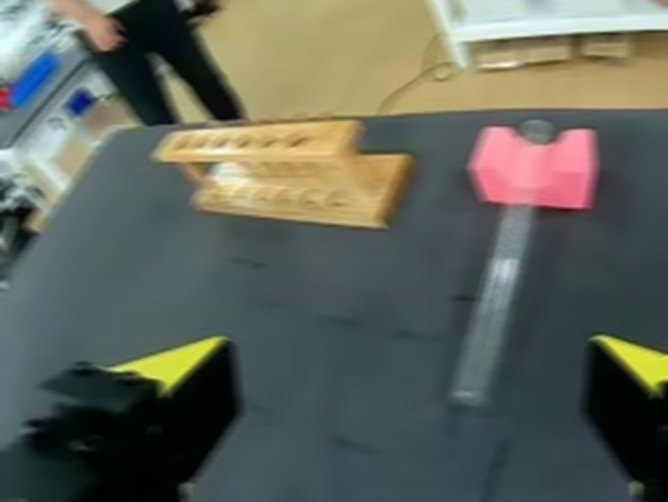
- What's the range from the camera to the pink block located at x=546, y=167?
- Seen from the camera, the pink block located at x=546, y=167 lies at a depth of 31.0 cm.
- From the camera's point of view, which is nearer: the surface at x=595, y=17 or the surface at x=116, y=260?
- Weighing the surface at x=595, y=17 against the surface at x=116, y=260 for camera distance, the nearer is the surface at x=116, y=260.
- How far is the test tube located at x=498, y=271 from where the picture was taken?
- The test tube located at x=498, y=271 has a depth from the camera of 30.3 cm.
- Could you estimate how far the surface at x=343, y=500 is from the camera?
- The range from the camera to the surface at x=343, y=500 is 27.9 cm.
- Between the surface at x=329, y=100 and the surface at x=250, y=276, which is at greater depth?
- As for the surface at x=329, y=100 and the surface at x=250, y=276, the farther away is the surface at x=329, y=100.
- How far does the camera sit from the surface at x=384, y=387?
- Looking through the camera, the surface at x=384, y=387 is about 31.1 cm away.
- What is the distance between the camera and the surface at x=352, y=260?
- Measured from the camera, the surface at x=352, y=260 is 38.5 cm away.
